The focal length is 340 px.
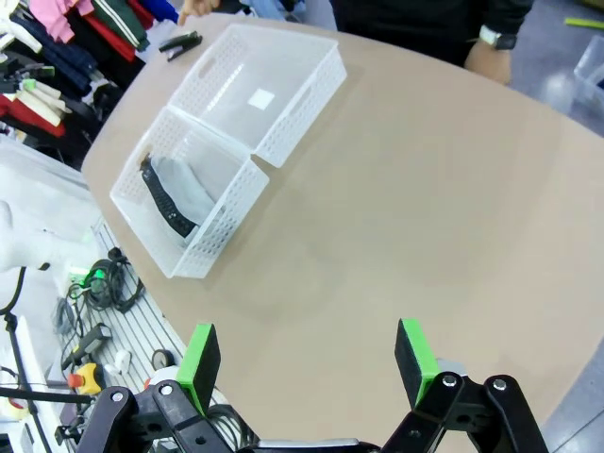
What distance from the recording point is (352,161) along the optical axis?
470mm

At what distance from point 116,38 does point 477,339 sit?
6.625ft

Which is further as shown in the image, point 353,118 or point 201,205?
point 201,205

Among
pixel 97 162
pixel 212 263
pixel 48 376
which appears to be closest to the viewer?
pixel 212 263

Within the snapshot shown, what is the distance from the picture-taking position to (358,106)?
1.614 feet

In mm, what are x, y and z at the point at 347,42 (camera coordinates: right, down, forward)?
(81, -337, 541)

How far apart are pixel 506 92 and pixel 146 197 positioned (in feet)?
2.23

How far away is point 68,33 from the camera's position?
1.20 metres

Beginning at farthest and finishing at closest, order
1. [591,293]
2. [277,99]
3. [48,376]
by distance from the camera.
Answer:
1. [48,376]
2. [277,99]
3. [591,293]

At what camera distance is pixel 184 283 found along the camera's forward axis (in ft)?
1.81

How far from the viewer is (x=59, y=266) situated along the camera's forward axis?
0.82 meters

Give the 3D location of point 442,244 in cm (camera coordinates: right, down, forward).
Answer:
(16.6, 1.4, 38.4)

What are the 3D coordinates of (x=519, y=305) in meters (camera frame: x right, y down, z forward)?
(0.242, 0.080, 0.323)

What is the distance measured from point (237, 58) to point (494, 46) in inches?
19.65

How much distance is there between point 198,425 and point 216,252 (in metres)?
0.47

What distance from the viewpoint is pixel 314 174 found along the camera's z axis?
493 mm

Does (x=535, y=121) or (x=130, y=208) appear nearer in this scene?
(x=535, y=121)

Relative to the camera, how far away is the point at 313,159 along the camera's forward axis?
0.50 metres

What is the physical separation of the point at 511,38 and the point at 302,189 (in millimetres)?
436

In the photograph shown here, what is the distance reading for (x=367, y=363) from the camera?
0.38 m

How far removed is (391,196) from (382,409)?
26.4cm

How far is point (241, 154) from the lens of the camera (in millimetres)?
502
